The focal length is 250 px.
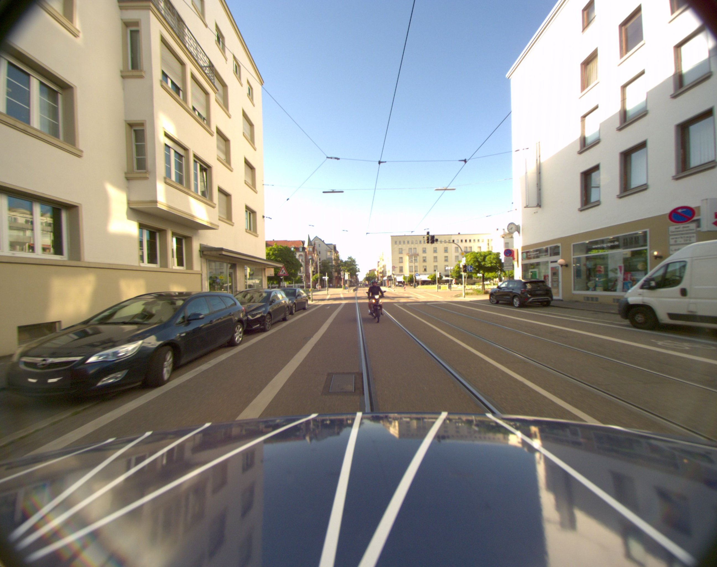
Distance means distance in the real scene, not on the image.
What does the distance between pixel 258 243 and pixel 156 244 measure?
7629 mm

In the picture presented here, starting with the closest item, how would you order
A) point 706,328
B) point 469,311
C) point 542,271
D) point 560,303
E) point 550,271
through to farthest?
1. point 706,328
2. point 469,311
3. point 560,303
4. point 550,271
5. point 542,271

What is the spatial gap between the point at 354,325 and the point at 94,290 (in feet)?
26.2

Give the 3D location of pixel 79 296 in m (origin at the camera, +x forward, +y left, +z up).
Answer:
(6.78, 7.55, -0.28)

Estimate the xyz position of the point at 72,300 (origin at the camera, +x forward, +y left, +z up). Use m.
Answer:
(6.60, 7.55, -0.37)

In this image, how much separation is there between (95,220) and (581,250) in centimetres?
2178

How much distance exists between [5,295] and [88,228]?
2.46 m

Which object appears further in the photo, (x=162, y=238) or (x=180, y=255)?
(x=180, y=255)

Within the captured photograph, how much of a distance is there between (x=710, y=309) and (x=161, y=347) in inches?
461

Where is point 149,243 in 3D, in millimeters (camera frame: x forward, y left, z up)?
(9721, 8110, 1639)

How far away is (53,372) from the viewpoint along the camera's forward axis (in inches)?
125

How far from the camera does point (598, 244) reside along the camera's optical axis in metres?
14.9

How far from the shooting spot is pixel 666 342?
21.0 ft

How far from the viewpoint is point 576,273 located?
1462 cm

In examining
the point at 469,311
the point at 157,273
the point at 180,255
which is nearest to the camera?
the point at 157,273

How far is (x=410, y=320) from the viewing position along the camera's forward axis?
434 inches

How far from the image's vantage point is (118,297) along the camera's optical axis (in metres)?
7.85

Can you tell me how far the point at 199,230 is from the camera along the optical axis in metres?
11.2

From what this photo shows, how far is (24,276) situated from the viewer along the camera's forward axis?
5.68 metres

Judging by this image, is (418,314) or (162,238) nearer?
(162,238)

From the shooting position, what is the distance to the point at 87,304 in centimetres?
696

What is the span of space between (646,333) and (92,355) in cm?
1265

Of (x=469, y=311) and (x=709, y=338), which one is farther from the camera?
(x=469, y=311)
